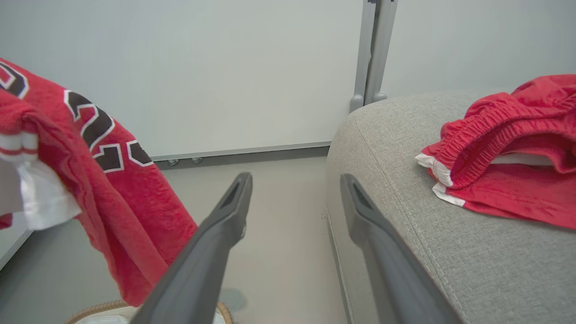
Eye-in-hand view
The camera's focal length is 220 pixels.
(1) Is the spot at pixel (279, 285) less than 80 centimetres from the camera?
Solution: yep
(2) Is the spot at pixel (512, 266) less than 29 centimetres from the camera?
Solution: yep
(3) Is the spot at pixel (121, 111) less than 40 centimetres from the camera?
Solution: nope
